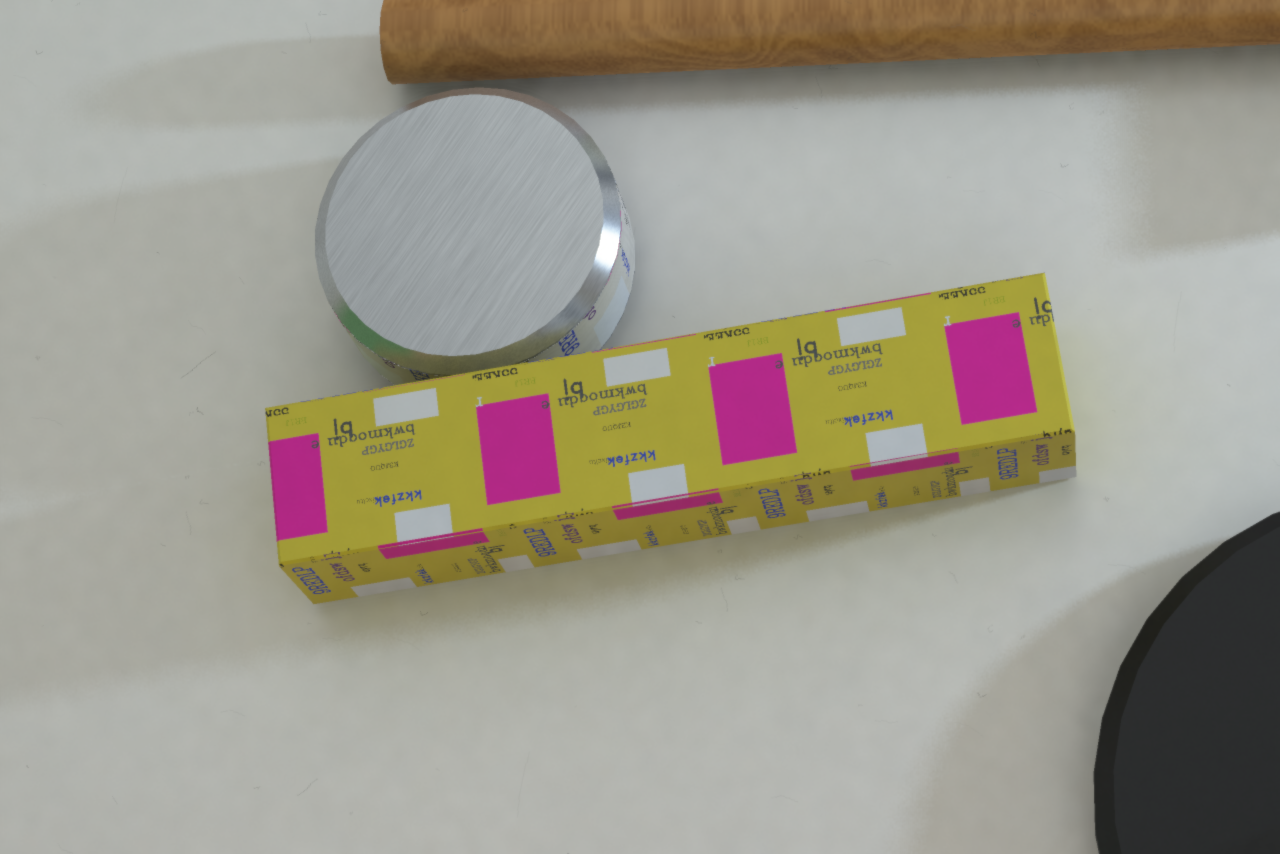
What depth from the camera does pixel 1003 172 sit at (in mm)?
820

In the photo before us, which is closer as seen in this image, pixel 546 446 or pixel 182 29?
pixel 546 446

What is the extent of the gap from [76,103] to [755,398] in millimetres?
238

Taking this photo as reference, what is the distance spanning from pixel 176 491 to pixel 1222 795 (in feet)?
0.977

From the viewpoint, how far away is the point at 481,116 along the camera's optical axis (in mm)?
810

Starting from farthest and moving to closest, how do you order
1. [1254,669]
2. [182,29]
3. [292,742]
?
[182,29], [292,742], [1254,669]

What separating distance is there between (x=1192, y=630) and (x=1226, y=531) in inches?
1.49

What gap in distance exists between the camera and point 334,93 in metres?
0.859

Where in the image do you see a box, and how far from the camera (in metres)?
(671, 440), 0.768 metres

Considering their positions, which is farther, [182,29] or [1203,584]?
[182,29]

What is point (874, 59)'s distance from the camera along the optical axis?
82.5 cm

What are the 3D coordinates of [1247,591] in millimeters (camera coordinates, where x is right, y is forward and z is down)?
(155, 753, 42)

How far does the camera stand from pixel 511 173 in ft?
2.635

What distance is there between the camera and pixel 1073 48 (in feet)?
2.673

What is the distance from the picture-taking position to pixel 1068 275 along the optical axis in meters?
0.807

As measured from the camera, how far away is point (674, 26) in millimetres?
823

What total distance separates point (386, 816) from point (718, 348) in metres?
0.152

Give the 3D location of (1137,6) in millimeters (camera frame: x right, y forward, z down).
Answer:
(135, 804, -115)
